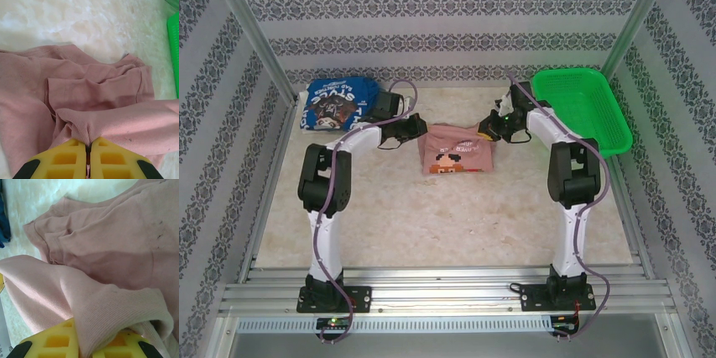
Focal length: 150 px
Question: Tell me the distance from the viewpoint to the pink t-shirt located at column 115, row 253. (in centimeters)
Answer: 15.4 cm.

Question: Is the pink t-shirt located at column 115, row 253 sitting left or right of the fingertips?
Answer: Right.

